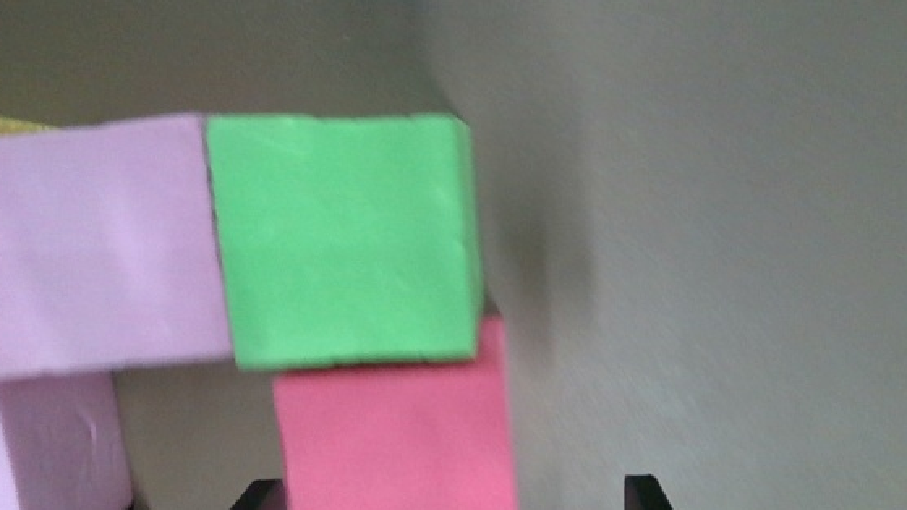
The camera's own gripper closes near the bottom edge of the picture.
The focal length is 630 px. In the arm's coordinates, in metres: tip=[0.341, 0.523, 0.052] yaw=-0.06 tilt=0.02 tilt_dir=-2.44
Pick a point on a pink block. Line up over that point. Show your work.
Pink block: pixel (94, 248)
Spot straight below the gripper: (456, 489)
Offset right in the picture ≈ -0.085 m
Offset up in the picture ≈ 0.065 m
Picture right, in the arm's axes = (cos(yaw), sin(yaw)) = (cos(-0.06), sin(-0.06)) = (0.998, -0.060)
Picture up, in the arm's axes = (-sin(yaw), cos(yaw)) = (0.060, 0.998)
Move = offset right × picture right + offset up × picture up = -0.085 × (0.998, -0.060) + 0.065 × (0.060, 0.998) = (-0.081, 0.070) m
New position = tip + move = (0.341, 0.523) + (-0.081, 0.070) = (0.260, 0.593) m
Distance to move = √((-0.081)² + 0.070²) = 0.107 m
Already lined up (within 0.02 m)? 0.107 ≥ 0.02, so no
